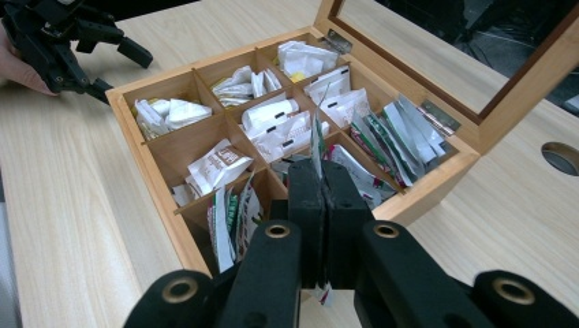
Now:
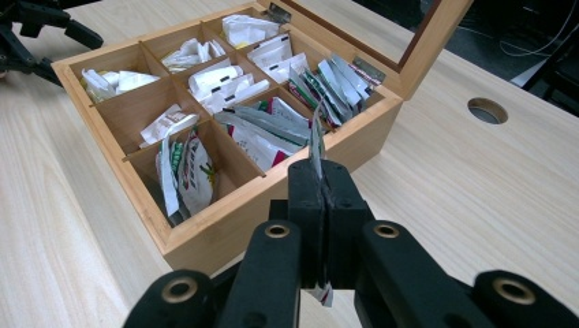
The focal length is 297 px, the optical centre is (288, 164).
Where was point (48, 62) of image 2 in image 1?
[101, 83]
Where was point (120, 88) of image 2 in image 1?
[170, 117]
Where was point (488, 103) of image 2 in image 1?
[565, 148]
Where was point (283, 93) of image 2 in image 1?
[345, 139]
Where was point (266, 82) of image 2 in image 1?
[326, 124]
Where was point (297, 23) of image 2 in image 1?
[358, 55]
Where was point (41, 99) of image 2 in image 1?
[91, 117]
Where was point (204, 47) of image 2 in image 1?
[258, 77]
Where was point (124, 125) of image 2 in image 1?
[173, 160]
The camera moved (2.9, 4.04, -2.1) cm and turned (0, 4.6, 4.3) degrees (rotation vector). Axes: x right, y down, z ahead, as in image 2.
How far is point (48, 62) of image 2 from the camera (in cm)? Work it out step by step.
Same point in image 1: (101, 83)
Lens distortion: small
Corrected for the turn = (101, 83) rotated by (0, -4.6, -4.3) degrees = (60, 94)
Parallax in y = 94 - 62 = 32 px
Pixels from centre = 94 - 164 = -70 px
Depth = (focal length × move down - pixels from centre × move ahead) / parallax = (297 × 4.04 - (-70) × (-2.1)) / 32 = (1199.88 - 147) / 32 = 1052.88 / 32 = 32.9 cm
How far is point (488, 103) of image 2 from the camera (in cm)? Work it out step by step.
Same point in image 1: (565, 148)
Lens distortion: small
Corrected for the turn = (565, 148) rotated by (0, -4.6, -4.3) degrees = (522, 131)
Parallax in x = 522 - 488 = 34 px
Pixels from centre = 522 - 288 = 234 px
Depth = (focal length × move right - pixels from centre × move ahead) / parallax = (297 × 2.9 - 234 × (-2.1)) / 34 = (861.3 - (-491.4)) / 34 = 1352.7 / 34 = 39.8 cm
